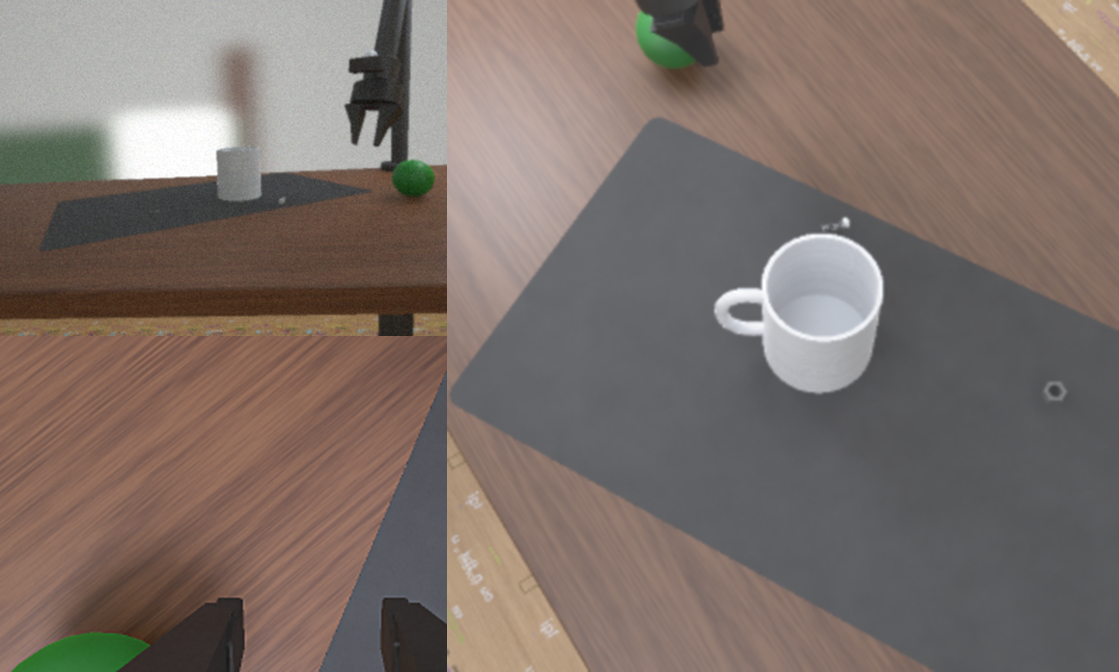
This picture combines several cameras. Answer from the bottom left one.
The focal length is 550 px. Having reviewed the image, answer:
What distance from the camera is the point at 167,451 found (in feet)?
0.73

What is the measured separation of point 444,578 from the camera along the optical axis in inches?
8.33

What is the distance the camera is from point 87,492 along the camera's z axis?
224 millimetres

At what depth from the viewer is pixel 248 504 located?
219mm

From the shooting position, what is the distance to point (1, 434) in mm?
227

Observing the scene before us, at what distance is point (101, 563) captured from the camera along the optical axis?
0.732 ft

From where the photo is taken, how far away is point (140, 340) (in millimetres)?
223
